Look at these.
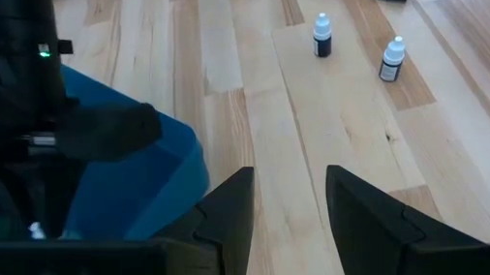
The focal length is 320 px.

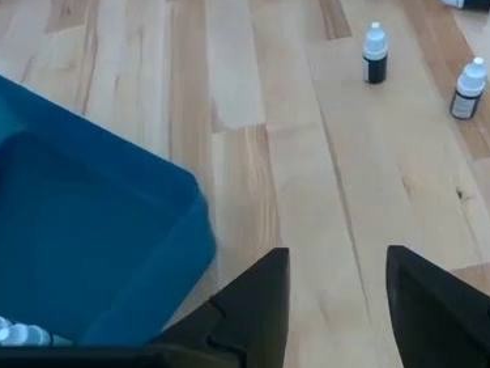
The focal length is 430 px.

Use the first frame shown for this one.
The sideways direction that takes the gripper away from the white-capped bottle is left.
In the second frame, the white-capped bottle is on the right.
